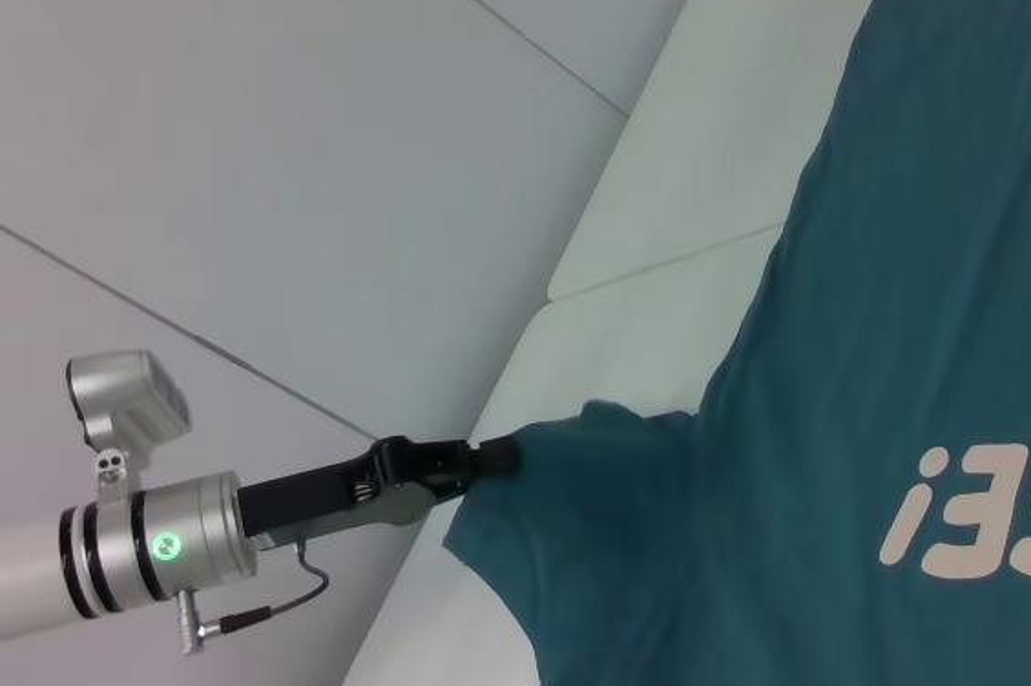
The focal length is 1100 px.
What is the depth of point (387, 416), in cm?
94.5
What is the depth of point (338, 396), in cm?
92.7
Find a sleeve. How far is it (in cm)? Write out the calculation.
Location: (557, 533)
Opposite edges: (523, 468), (645, 569)
Apparent size = √((645 − 523)² + (569 − 468)²) = 158 px
Real size ≈ 8.3 cm
Distance = focal length × real size ÷ apparent size = 1100 × 8.3 ÷ 158 = 57.8 cm
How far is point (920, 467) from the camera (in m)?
0.45
